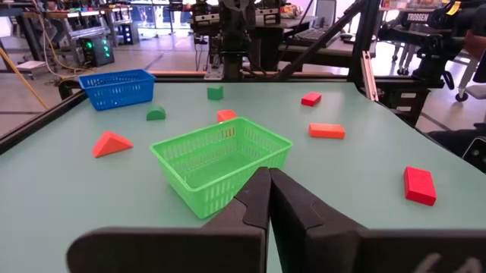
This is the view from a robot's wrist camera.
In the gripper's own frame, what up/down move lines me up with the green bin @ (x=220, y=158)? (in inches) down: 4.1
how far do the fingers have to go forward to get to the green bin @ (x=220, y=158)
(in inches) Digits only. 9.8
